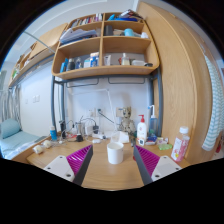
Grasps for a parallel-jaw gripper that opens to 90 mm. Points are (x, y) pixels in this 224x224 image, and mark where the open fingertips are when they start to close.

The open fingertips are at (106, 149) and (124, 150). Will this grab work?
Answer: Yes

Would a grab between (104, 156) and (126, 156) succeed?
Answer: No

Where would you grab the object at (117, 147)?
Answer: [[105, 151], [125, 150]]

